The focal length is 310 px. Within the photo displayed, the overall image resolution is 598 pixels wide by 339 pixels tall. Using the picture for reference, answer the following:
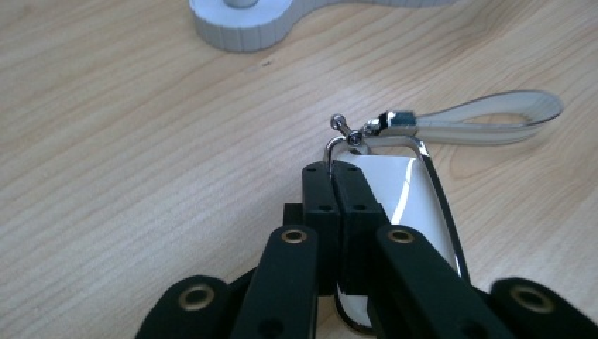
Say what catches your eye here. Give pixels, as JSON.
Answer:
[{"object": "small white tag", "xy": [395, 212]}]

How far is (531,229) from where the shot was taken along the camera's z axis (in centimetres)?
17.8
